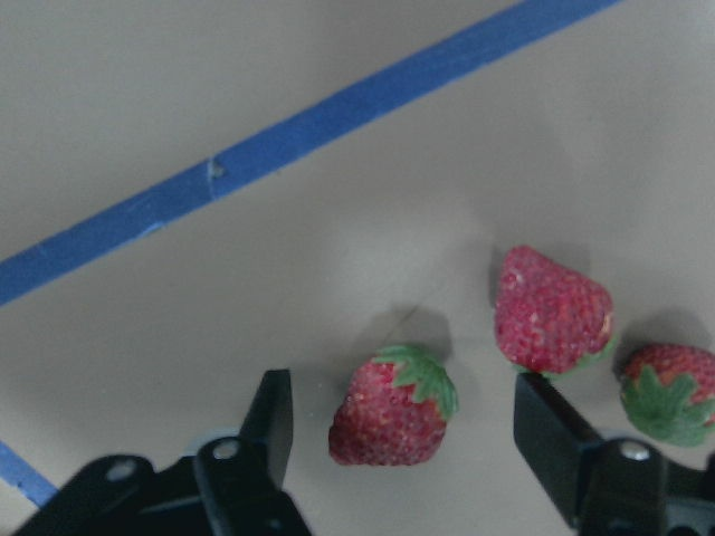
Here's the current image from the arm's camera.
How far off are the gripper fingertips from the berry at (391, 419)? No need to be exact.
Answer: approx 2 cm
